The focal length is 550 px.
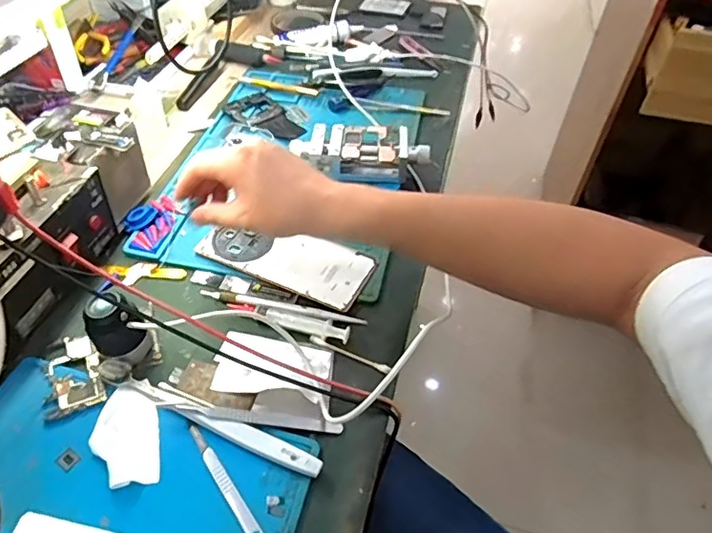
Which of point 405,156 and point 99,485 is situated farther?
point 405,156

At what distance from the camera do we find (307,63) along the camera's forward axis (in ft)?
2.569

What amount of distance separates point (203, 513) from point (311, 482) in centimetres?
7.3

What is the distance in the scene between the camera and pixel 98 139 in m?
0.479

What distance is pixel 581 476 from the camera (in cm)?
118.2

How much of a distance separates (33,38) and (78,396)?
47.1 centimetres

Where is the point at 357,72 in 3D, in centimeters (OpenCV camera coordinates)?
(-0.1, -26.7, 75.8)

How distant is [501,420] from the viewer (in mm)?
1233

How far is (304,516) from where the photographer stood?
35.2 cm

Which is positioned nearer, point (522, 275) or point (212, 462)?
point (212, 462)

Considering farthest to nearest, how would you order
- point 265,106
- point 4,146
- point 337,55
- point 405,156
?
point 337,55 > point 265,106 > point 405,156 > point 4,146

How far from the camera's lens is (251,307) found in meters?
0.466

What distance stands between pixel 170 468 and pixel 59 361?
136 mm

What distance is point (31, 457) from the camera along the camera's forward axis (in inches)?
14.15

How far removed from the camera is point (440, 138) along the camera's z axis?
686 mm

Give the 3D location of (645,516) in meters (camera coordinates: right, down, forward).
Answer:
(0.544, 0.476, 1.120)

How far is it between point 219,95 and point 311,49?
0.172 meters

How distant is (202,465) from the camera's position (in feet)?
1.201

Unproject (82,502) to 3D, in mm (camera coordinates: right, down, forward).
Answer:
(-180, 155, 341)

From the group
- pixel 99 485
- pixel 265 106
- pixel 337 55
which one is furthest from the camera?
pixel 337 55

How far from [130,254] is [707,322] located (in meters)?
0.446

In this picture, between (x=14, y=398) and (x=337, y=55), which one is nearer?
(x=14, y=398)

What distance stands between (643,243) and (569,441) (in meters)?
0.931
